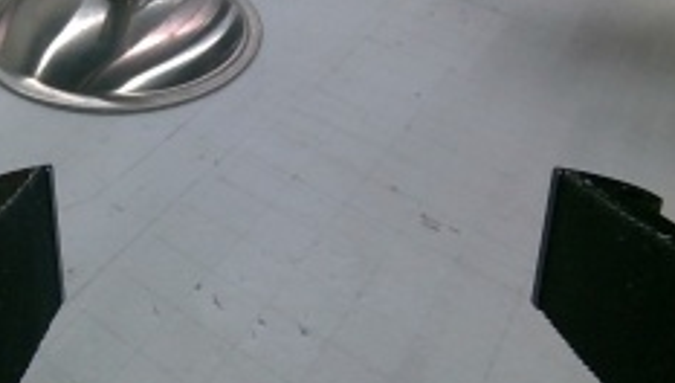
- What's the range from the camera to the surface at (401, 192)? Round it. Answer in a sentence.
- The surface at (401, 192) has a depth from the camera of 27 cm.
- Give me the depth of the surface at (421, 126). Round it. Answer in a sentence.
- The distance between the lens and the surface at (421, 126) is 30 cm.
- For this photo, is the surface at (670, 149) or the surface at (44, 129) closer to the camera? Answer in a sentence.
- Weighing the surface at (670, 149) against the surface at (44, 129) for camera distance, the nearer is the surface at (44, 129).
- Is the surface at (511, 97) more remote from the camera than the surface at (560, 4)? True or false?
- false
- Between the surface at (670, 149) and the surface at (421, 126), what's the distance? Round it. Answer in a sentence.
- As the crow flies, the surface at (670, 149) to the surface at (421, 126) is 12 cm.
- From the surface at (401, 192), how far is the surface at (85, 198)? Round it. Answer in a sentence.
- The surface at (401, 192) and the surface at (85, 198) sit about 13 cm from each other.
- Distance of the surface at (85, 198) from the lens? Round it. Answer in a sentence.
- The camera's distance to the surface at (85, 198) comes out to 23 cm.
